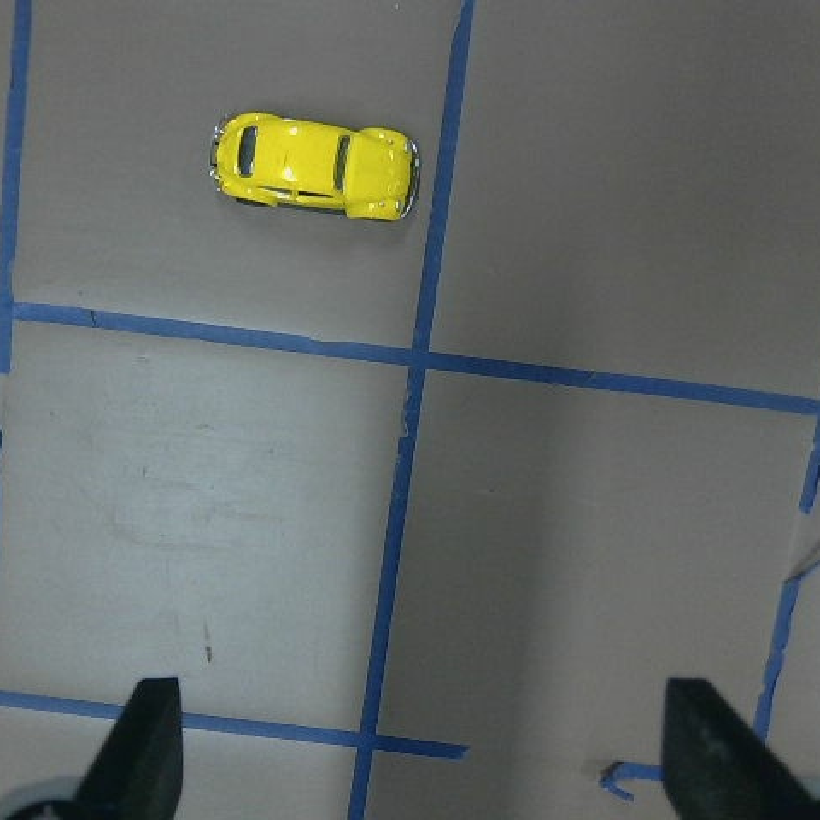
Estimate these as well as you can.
Q: What is the true length of the yellow beetle car @ [272, 161], not its size in pixels? Report lengths in inches. No need to be exact. Say it as you would aloud.
A: Five inches
Q: For a 0.9 inches opening, is the yellow beetle car @ [272, 161] narrow enough? Answer yes or no.
A: No
Q: Tell me the distance from the viewpoint to the yellow beetle car @ [272, 161]. Report lengths in inches. No need to be exact. Say it as you would aloud.
A: Sixteen inches
